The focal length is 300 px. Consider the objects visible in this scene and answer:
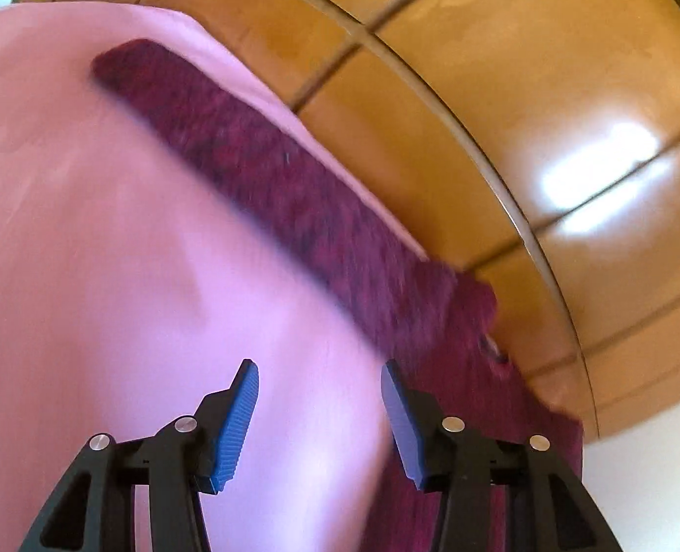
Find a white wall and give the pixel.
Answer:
(656, 480)

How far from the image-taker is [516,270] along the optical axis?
47.8cm

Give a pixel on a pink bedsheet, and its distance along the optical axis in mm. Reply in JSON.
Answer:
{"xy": [76, 308], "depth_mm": 103}

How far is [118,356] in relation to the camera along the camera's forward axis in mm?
111

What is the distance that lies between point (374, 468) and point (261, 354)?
11.6 cm

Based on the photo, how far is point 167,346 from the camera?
0.131 metres

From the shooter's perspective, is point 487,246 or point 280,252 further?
point 487,246

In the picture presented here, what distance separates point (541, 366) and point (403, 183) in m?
0.580

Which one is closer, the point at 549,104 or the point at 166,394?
the point at 166,394

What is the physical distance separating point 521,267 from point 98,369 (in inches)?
22.64

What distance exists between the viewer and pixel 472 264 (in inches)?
19.55

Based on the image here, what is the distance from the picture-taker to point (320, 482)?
0.491 feet

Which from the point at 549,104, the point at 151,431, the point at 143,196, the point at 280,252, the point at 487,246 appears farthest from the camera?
the point at 487,246

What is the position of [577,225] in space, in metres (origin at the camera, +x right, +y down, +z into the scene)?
(0.402, -0.092, 0.389)

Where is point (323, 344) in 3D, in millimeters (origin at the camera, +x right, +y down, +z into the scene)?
(-11, 47, 204)

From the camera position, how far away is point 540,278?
47.3 cm

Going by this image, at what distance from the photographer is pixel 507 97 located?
31.7 cm

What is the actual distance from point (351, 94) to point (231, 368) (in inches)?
14.81

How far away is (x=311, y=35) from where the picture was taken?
0.312 m
